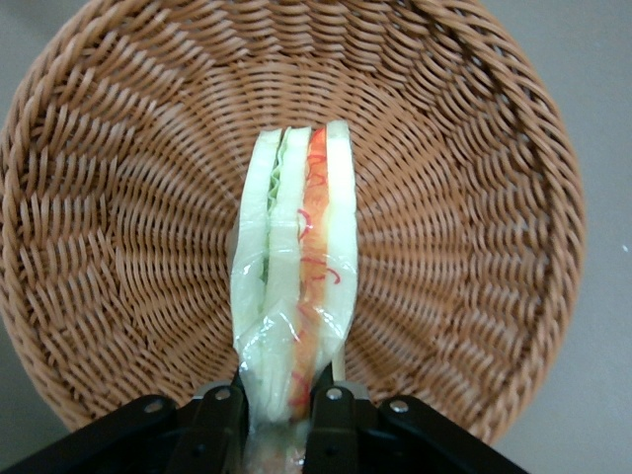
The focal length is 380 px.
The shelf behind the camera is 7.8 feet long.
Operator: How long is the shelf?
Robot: The shelf is 7.8 feet long.
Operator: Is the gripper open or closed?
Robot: Closed around an item
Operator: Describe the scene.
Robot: A black gripper holds a sandwich in clear wrapping, with white bread and green and orange-red fillings. Behind it is a round, brown woven basket on a plain gray surface.
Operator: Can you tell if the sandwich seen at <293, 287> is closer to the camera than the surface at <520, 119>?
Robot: yes
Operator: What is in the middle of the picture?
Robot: A wrapped sandwich
